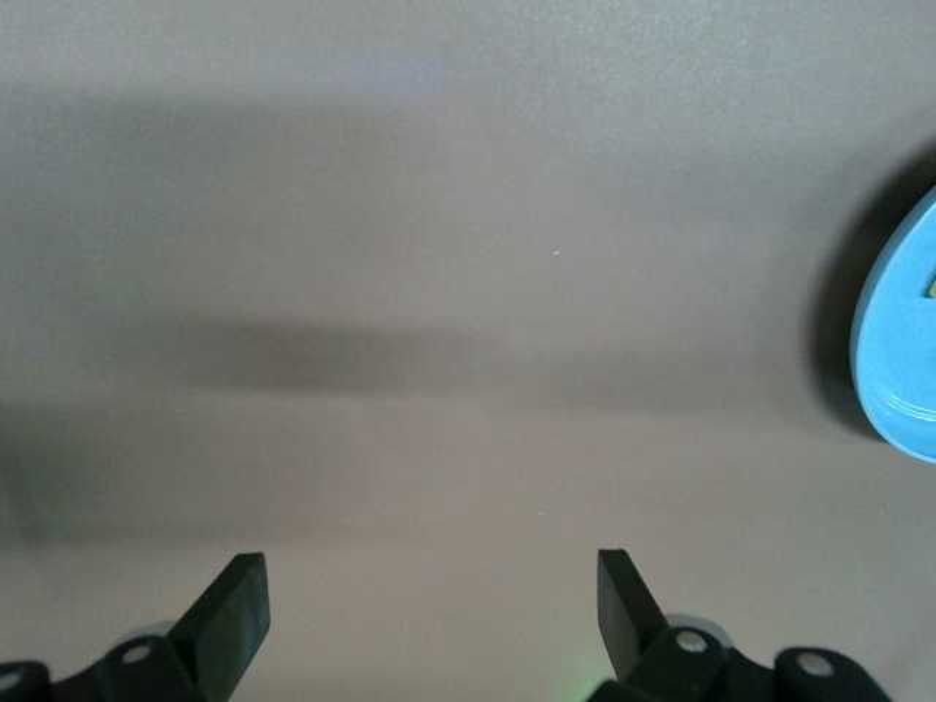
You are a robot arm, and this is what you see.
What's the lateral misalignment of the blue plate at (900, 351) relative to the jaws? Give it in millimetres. 244 millimetres right, roughly.
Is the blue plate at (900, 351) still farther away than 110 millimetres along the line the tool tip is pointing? yes
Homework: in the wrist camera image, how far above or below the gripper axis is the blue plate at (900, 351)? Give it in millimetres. About 44 millimetres up.
